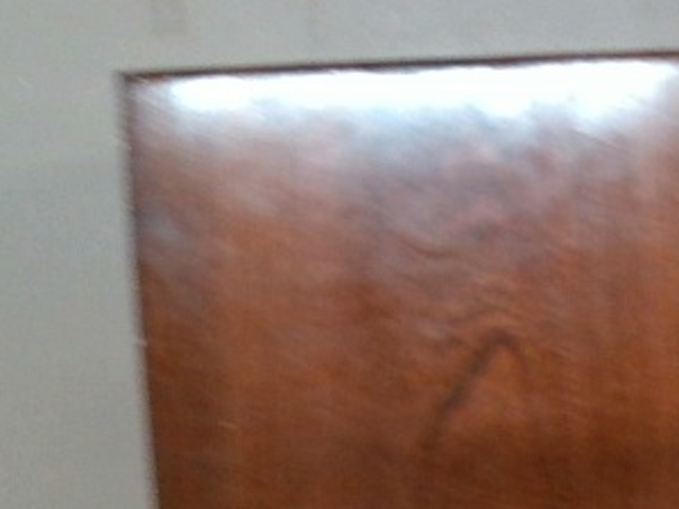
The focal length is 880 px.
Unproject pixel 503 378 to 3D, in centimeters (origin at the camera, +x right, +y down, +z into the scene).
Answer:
(6.9, 5.2, 36.2)

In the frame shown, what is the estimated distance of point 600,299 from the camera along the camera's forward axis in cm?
35.3

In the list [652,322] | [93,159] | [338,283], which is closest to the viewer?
[652,322]

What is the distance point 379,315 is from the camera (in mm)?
372

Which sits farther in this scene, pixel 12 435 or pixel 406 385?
pixel 12 435

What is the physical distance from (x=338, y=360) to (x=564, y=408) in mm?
98

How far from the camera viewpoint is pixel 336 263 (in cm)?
37.5

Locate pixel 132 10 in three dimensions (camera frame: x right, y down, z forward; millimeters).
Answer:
(-129, -155, 610)

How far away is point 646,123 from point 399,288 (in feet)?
0.398

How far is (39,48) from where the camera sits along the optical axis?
62.3 cm

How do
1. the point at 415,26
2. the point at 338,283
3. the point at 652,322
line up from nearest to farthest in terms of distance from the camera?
the point at 652,322, the point at 338,283, the point at 415,26

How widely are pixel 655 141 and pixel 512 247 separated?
0.072 meters

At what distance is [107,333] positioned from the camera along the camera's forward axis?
622 millimetres

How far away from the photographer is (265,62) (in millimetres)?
594

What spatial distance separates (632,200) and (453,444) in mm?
127

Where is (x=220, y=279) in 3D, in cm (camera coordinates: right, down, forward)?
(-4.9, 1.1, 38.6)

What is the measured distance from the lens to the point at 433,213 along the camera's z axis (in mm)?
366

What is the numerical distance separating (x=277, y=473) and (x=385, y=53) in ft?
0.992

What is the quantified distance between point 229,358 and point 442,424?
0.096 metres

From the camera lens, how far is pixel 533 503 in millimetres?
361

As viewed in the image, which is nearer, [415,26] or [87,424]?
[415,26]

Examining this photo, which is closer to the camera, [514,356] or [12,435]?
[514,356]

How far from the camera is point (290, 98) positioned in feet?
1.237
